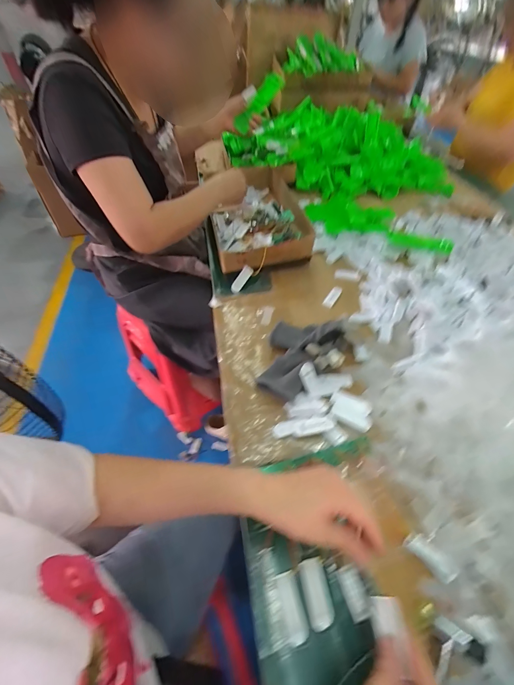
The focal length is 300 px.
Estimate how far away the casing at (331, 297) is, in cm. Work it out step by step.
Edge pixels: (340, 287), (325, 307)
True size ≈ 5.4 cm
Apparent size = √((340 - 325)² + (307 - 287)²) = 25 px
Depth = focal length × true size / apparent size = 300 × 5.4 / 25 = 64.8 cm
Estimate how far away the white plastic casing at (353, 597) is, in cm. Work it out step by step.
Edge pixels: (344, 565), (365, 620)
True size ≈ 6.6 cm
Apparent size = √((365 - 344)² + (620 - 565)²) = 59 px
Depth = focal length × true size / apparent size = 300 × 6.6 / 59 = 33.6 cm
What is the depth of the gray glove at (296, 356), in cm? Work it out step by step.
Edge pixels: (340, 321), (269, 393)
True size ≈ 17.0 cm
Apparent size = √((340 - 269)² + (393 - 321)²) = 101 px
Depth = focal length × true size / apparent size = 300 × 17.0 / 101 = 50.5 cm
